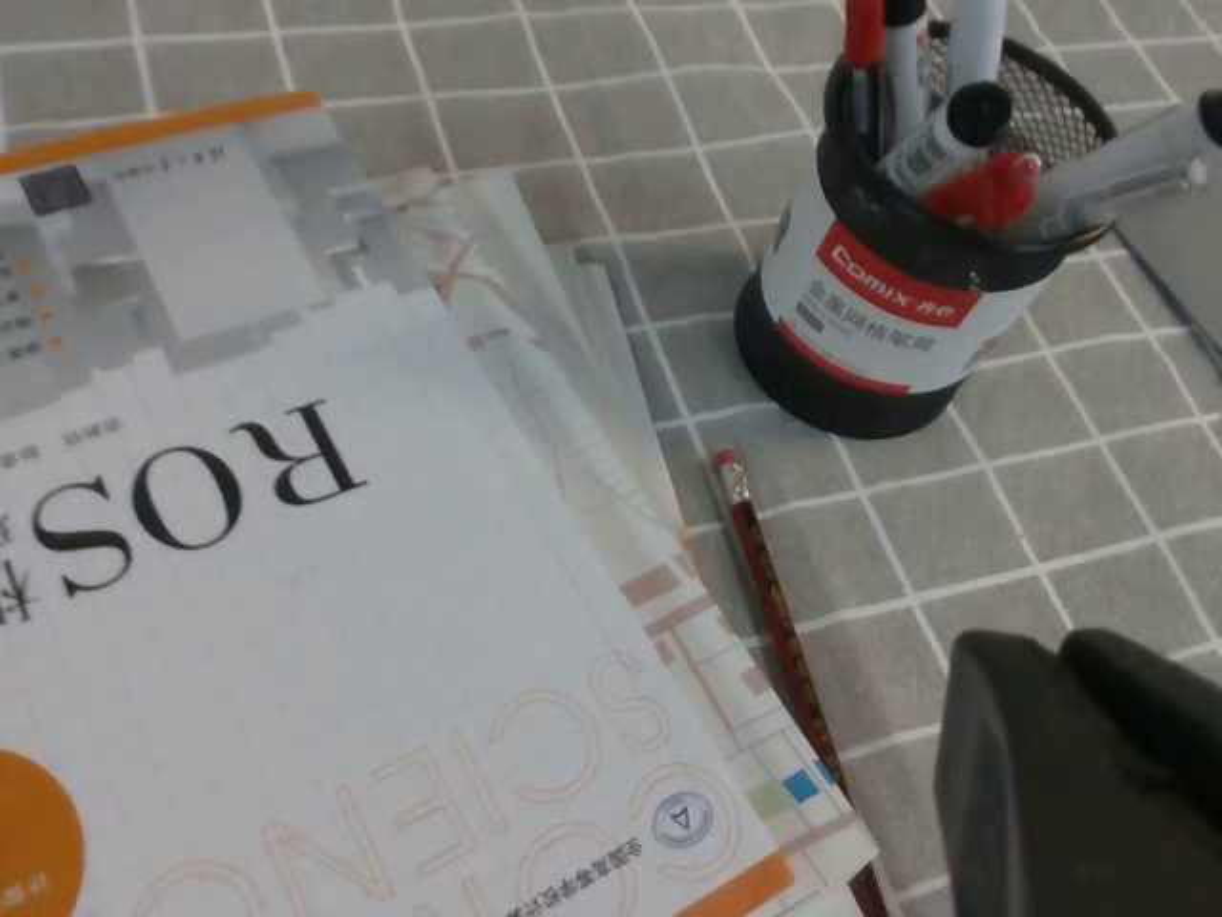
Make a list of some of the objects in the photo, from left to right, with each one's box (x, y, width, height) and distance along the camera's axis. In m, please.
white book: [0, 96, 792, 821], 0.259 m
red pencil: [714, 449, 174, 468], 0.322 m
black mesh pen holder: [735, 40, 380, 399], 0.338 m
marker pen: [844, 0, 42, 160], 0.298 m
marker pen: [880, 82, 132, 115], 0.269 m
marker pen: [884, 0, 46, 145], 0.321 m
marker pen: [1022, 88, 200, 149], 0.291 m

